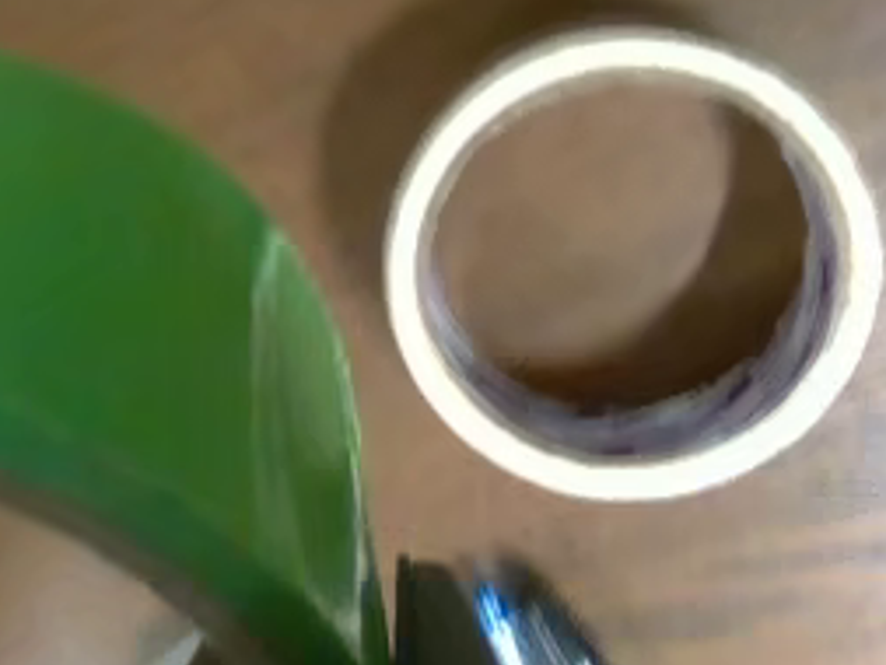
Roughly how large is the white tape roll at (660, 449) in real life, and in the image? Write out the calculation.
Physical span ≈ 9.1 cm
Edge pixels: (413, 157), (849, 375)
Span in pixels = sqrt((849 - 413)^2 + (375 - 157)^2) = 487 px
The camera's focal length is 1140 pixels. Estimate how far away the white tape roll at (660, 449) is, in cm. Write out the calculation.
Distance from the camera = focal length * physical span / span in pixels = 1140 * 9.1 / 487 = 21.3 cm
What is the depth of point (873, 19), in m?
0.218
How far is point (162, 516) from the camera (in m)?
0.065
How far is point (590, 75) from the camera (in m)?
0.206
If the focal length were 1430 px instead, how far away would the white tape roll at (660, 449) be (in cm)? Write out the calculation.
Distance from the camera = focal length * physical span / span in pixels = 1430 * 9.1 / 487 = 26.7 cm
